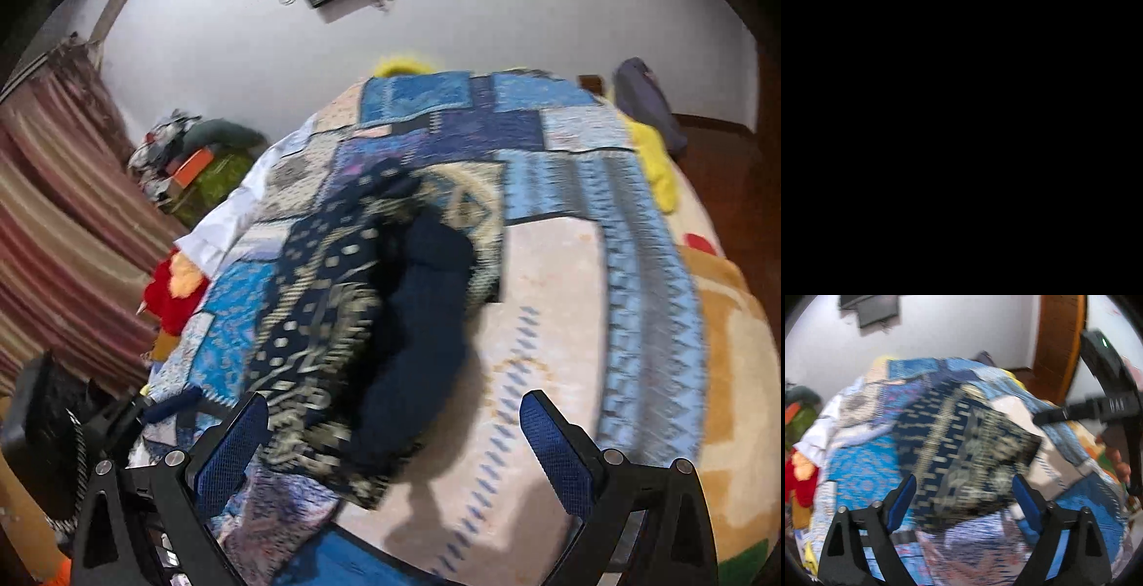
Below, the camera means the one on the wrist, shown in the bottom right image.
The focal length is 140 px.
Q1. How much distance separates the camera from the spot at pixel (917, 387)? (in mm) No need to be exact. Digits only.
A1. 529

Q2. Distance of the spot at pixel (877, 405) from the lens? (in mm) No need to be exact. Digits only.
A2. 444

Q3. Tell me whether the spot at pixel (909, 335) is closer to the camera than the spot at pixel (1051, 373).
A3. yep

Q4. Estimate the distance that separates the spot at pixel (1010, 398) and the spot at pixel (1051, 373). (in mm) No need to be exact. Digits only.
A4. 1858

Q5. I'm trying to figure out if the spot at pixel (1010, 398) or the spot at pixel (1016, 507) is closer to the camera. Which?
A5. spot at pixel (1016, 507)

